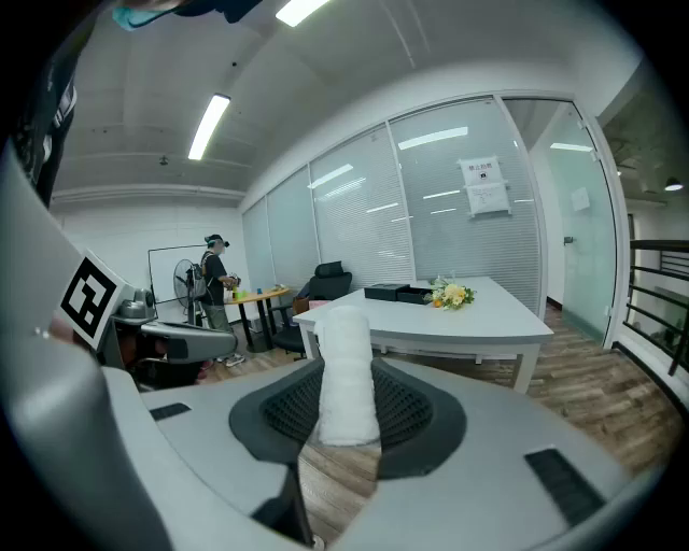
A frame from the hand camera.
Operator: Which is closer: the small white roll at (x=348, y=371), the spot at pixel (x=404, y=406)? Format: JSON
Robot: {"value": "spot at pixel (x=404, y=406)"}
Operator: Which is closest to the camera between the spot at pixel (x=267, y=227) and the spot at pixel (x=370, y=267)? Format: JSON
Robot: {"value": "spot at pixel (x=370, y=267)"}
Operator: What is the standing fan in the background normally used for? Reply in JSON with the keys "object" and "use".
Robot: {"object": "standing fan", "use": "moving air to cool people or a room"}
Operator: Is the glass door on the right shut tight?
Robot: No, it's standing open.
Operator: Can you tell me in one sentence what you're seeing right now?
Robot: I see an office with a frosted glass partition, a white table with flowers on it, a person standing by a small table in the background, and a fluffy white object between my gripper's fingers.
